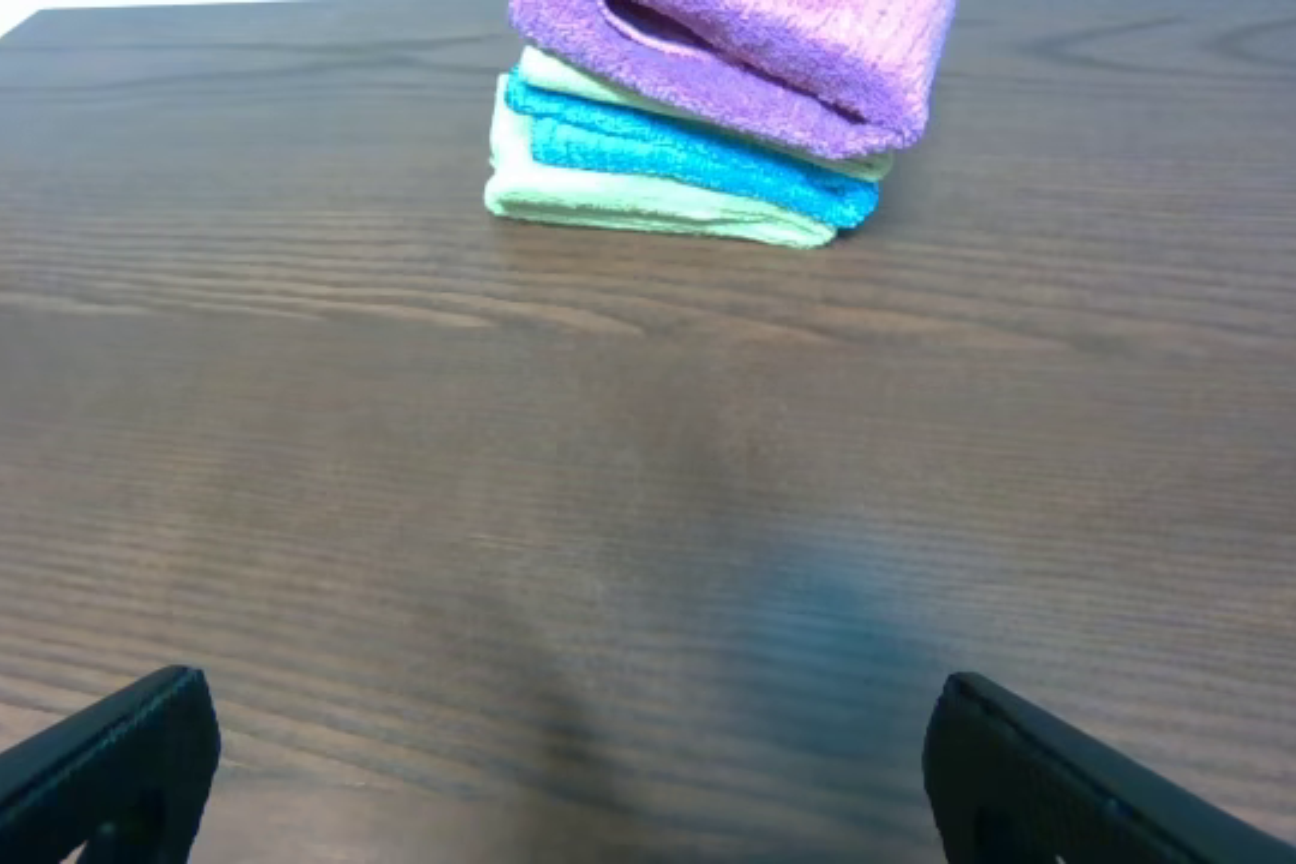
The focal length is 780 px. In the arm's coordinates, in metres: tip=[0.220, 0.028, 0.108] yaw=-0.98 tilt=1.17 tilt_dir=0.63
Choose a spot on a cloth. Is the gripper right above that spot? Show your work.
Cloth: pixel (591, 135)
Going straight down, the gripper lands: below the image
Offset right in the image ≈ 0.006 m
Offset up in the image ≈ 0.264 m
Image right, in the arm's axes = (cos(yaw), sin(yaw)) = (cos(-0.98), sin(-0.98)) = (0.557, -0.830)
Image up, in the arm's axes = (-sin(yaw), cos(yaw)) = (0.830, 0.557)
Move = offset right × image right + offset up × image up = 0.006 × (0.557, -0.830) + 0.264 × (0.830, 0.557) = (0.222, 0.142) m
Target = tip + move = (0.220, 0.028) + (0.222, 0.142) = (0.442, 0.170) m
Distance to move = √(0.222² + 0.142²) = 0.264 m
Lined up (within 0.02 m)? 0.264 ≥ 0.02, so no
